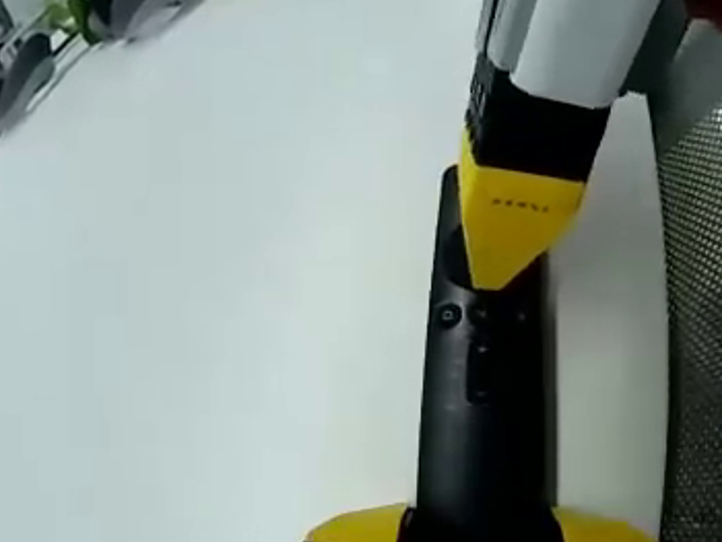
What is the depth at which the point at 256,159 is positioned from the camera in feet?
0.711

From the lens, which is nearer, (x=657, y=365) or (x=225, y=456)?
(x=657, y=365)

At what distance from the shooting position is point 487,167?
8.8cm

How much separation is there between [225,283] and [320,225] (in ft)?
0.156

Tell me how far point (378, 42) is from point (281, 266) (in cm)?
16.2

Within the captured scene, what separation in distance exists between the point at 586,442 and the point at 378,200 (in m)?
0.122

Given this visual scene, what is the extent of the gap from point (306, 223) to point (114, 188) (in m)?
0.157

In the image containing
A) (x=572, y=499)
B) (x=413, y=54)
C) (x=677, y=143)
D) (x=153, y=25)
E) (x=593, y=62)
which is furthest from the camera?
(x=153, y=25)

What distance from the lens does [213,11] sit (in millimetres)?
368

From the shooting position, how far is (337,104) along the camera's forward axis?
22.3cm

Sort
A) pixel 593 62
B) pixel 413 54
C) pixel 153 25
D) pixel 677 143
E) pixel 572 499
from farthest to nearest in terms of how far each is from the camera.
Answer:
pixel 153 25 → pixel 413 54 → pixel 677 143 → pixel 572 499 → pixel 593 62

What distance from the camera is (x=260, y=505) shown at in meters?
0.132

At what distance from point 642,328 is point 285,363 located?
12.7 cm

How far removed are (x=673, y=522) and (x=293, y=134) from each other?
23.4cm

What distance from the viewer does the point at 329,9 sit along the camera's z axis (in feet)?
0.968

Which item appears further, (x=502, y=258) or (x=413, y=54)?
(x=413, y=54)

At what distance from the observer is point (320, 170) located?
199mm

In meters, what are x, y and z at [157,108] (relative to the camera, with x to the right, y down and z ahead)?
(-0.158, -0.117, 0.284)

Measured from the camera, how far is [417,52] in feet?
0.766

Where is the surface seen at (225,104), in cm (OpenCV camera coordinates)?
(-9.1, -10.4, 25.6)

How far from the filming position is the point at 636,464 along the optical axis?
10.4cm

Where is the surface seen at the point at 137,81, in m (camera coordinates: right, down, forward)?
(-0.211, -0.164, 0.328)

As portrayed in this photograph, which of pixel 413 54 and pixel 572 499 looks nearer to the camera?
pixel 572 499
